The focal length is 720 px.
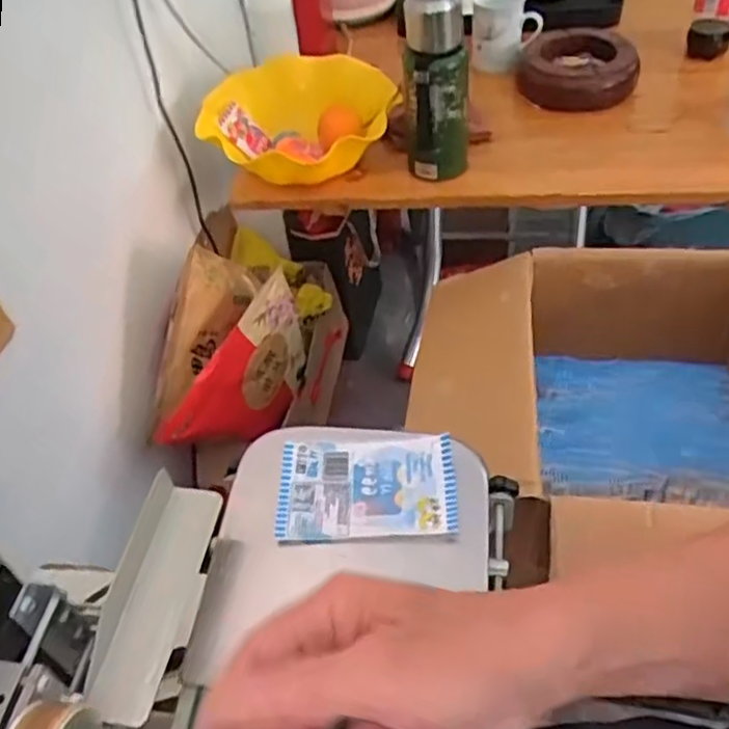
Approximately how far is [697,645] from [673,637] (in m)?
0.012

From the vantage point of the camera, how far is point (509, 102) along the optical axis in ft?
3.594

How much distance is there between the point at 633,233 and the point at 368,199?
657mm

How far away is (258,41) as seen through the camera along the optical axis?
0.986 metres

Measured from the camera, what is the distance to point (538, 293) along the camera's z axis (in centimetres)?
89.2

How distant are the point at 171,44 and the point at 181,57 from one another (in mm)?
21

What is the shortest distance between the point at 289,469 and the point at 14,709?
19.0 centimetres

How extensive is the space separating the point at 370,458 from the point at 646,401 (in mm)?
559

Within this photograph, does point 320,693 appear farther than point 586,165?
No

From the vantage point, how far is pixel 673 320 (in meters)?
0.894

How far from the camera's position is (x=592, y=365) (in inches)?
36.82

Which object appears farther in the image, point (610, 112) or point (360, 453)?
point (610, 112)

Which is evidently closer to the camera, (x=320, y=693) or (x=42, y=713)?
(x=320, y=693)

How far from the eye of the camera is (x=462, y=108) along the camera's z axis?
0.854 metres

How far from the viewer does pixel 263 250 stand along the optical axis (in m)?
1.224

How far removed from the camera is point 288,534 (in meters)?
0.410

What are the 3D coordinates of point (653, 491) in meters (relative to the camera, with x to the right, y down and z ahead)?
(0.319, 0.140, 0.799)

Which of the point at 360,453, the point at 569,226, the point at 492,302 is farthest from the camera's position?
the point at 569,226

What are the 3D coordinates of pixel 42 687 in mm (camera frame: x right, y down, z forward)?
(-134, 135, 302)

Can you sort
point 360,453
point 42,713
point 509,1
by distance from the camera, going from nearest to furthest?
1. point 42,713
2. point 360,453
3. point 509,1

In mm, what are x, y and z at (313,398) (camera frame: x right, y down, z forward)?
(-90, 59, 1262)

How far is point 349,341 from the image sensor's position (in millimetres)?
1403

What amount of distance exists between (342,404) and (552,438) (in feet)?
1.914
